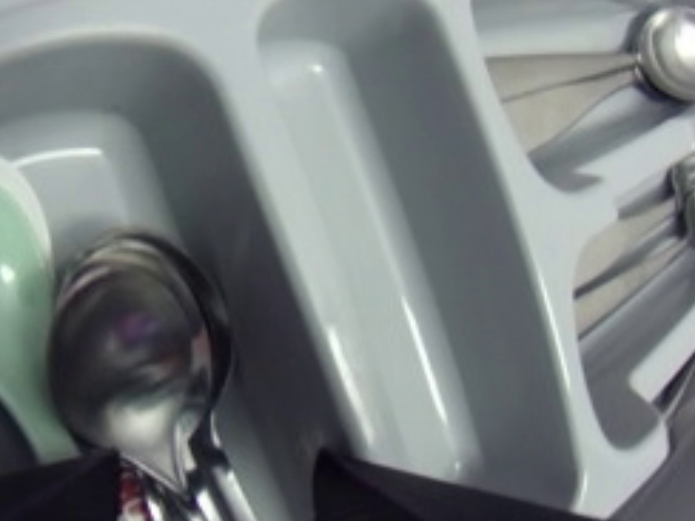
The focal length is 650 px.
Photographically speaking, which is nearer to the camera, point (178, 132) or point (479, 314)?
point (178, 132)

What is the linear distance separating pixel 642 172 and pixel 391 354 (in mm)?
117

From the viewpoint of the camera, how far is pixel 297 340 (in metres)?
0.112

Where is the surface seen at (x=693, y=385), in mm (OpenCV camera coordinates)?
(150, 50, 245)

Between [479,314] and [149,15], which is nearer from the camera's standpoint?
[149,15]

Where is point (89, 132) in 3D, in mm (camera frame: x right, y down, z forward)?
(-50, -26, 120)

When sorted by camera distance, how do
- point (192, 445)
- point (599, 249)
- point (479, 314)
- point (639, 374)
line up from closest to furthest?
point (192, 445), point (479, 314), point (639, 374), point (599, 249)

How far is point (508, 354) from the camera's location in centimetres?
14.2

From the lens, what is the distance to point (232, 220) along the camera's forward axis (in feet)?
0.371

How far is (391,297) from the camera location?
0.492ft

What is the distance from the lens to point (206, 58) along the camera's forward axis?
0.102 metres

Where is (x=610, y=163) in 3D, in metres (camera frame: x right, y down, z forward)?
(0.084, -0.031, 0.192)

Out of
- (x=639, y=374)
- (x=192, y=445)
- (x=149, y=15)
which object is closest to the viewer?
(x=149, y=15)

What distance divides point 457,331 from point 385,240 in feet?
0.088

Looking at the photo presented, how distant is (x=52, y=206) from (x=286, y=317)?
0.052 m

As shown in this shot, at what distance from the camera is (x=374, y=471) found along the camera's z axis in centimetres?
9.4

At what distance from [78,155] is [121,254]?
2.8 cm

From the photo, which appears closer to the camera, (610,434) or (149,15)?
(149,15)

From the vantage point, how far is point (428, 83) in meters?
0.133

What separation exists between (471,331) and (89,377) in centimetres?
8.5

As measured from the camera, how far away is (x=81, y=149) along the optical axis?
0.396ft

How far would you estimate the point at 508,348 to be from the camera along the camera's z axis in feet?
0.463
